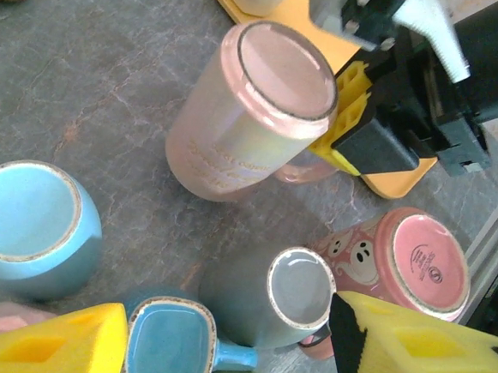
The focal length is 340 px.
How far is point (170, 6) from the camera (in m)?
0.410
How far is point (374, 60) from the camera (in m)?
0.205
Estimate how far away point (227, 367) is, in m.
0.205
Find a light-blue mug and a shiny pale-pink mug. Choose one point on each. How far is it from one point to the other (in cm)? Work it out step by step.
Light-blue mug: at (30, 226), depth ≈ 17.6 cm
Shiny pale-pink mug: at (262, 100), depth ≈ 18.1 cm
Gap in the image plane ≈ 14.0 cm
Depth gap = 18.1 - 17.6 = 0.5 cm
Straight-line distance = √(gap in the image plane² + depth gap²) = √(14.0² + 0.5²) = 14.0 cm
